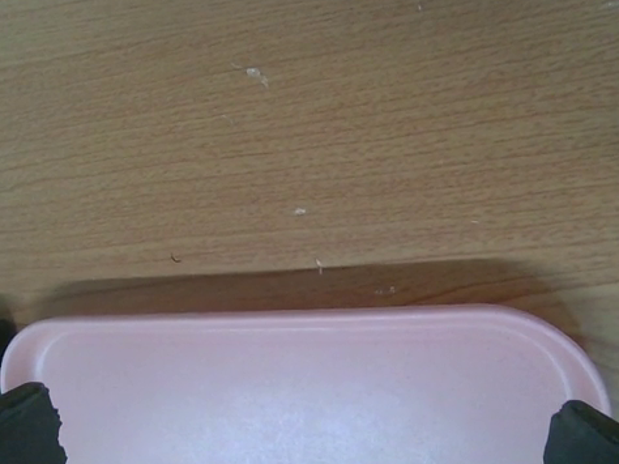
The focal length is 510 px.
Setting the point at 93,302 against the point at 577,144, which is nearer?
the point at 577,144

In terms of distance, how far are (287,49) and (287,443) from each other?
0.139m

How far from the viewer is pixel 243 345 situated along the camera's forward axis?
18.5 cm

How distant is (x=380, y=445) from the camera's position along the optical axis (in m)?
0.179

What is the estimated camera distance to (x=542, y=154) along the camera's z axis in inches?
5.85

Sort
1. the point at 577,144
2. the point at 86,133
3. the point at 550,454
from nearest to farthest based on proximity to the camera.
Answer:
1. the point at 550,454
2. the point at 577,144
3. the point at 86,133

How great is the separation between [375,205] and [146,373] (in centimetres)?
11.2

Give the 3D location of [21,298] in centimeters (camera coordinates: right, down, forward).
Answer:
(-12.1, 2.8, 21.0)

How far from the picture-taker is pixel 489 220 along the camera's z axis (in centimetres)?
15.6

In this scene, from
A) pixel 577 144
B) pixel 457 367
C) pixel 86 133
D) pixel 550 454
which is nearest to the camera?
pixel 550 454

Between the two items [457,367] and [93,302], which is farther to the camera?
[93,302]

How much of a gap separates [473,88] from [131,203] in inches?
4.86

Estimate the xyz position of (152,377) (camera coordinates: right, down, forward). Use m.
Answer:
(-0.062, 0.057, 0.198)

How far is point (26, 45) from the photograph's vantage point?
7.33 inches

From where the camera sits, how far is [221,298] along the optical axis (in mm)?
185

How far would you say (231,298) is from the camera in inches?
7.25

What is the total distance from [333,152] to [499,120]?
50 millimetres

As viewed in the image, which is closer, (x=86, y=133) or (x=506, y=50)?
(x=506, y=50)

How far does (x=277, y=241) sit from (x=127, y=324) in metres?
0.066

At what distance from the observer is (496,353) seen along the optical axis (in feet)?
0.530

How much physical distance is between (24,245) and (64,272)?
21mm

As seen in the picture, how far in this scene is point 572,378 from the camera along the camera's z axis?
0.153m

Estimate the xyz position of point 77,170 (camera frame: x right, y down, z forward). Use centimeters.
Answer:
(-8.7, -2.3, 19.1)
